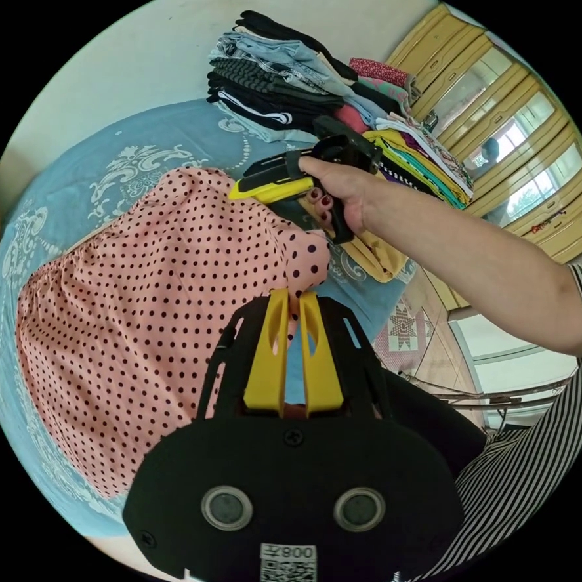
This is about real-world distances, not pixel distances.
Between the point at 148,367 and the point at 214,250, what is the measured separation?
0.24 metres

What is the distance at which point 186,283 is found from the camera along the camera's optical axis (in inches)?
11.64

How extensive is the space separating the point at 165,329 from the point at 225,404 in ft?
0.90

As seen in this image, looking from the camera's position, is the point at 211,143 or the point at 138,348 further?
the point at 211,143

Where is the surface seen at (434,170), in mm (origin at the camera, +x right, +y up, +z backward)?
(530, 455, -473)

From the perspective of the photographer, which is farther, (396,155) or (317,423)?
(396,155)

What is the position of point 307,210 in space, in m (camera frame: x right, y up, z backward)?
(0.041, 0.205, -0.443)

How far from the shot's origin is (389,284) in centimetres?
46.9

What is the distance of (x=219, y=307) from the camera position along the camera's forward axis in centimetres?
30.2

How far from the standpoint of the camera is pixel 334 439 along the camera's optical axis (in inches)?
1.73

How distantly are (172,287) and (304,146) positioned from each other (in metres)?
0.66

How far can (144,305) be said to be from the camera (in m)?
0.26

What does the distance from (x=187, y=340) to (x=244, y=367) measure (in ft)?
0.82

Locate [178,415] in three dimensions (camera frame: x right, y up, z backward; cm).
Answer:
(-18.0, -19.3, -21.8)

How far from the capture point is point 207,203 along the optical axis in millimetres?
343

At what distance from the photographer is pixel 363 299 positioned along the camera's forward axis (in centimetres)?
42.6

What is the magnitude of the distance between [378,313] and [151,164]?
744 mm

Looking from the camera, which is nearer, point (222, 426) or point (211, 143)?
point (222, 426)

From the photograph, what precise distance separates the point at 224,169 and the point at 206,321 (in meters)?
0.41

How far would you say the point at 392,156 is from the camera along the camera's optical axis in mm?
555

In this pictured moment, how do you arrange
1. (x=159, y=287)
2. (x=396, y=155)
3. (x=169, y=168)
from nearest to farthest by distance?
(x=159, y=287), (x=169, y=168), (x=396, y=155)

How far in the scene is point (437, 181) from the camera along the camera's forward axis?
19.28 inches

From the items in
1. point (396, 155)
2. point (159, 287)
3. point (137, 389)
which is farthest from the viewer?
point (396, 155)
